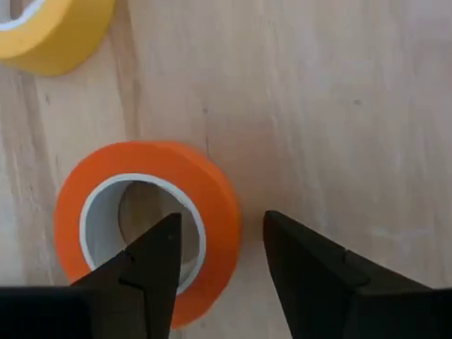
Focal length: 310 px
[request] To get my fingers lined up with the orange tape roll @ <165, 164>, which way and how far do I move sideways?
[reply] 19mm to the left
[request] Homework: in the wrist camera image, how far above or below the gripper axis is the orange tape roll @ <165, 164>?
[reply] 25mm up
